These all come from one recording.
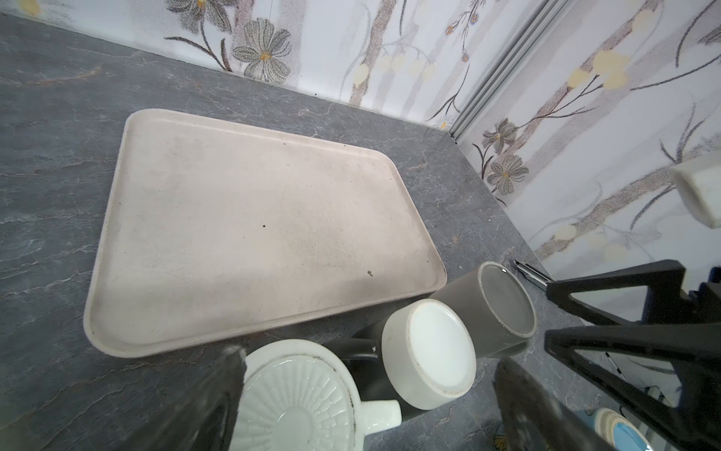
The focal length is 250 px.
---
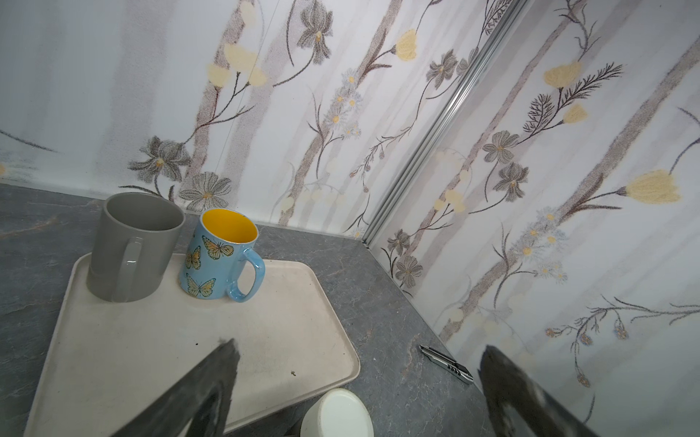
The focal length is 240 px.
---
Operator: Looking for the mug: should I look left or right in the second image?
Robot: Left
